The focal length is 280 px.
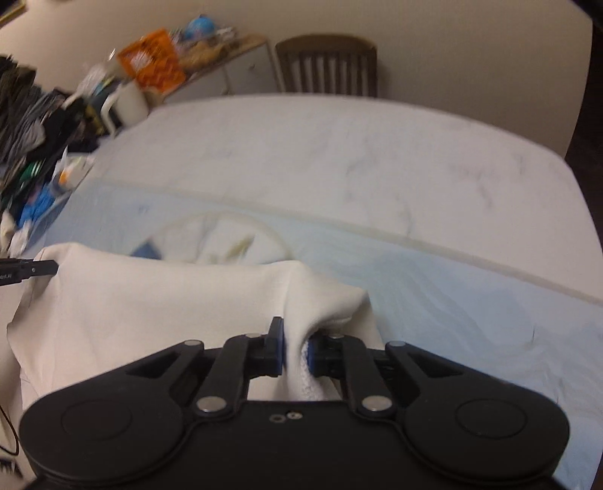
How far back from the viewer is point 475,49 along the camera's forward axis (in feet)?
1.950

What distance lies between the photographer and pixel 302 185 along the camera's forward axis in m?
0.325

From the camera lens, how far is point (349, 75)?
900mm

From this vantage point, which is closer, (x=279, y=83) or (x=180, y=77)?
(x=180, y=77)

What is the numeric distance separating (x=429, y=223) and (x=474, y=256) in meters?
0.057

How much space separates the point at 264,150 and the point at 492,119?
91.9cm

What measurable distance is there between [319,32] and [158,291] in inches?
43.95

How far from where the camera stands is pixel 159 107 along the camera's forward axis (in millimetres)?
673

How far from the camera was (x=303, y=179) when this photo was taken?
0.330m

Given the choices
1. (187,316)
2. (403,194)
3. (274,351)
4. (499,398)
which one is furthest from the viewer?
(403,194)

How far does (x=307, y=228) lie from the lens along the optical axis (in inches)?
11.16

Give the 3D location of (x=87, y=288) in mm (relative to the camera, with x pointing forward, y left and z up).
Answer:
(202, 182, -24)

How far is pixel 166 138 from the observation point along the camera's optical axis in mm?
506

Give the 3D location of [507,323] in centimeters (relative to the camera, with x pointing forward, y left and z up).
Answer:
(18.5, -17.8, -5.3)

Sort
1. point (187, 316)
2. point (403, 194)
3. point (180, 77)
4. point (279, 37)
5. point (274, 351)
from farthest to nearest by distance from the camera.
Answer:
point (279, 37) → point (180, 77) → point (403, 194) → point (187, 316) → point (274, 351)

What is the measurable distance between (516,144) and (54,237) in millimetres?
825

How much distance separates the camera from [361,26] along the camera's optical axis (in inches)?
29.05

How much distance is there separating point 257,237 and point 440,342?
198 mm

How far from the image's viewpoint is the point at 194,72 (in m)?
0.734

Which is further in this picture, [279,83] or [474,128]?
[279,83]

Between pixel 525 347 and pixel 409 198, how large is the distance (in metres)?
0.191

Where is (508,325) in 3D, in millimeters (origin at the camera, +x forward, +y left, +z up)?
(183, -179, -54)

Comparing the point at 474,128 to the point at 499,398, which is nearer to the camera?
the point at 499,398
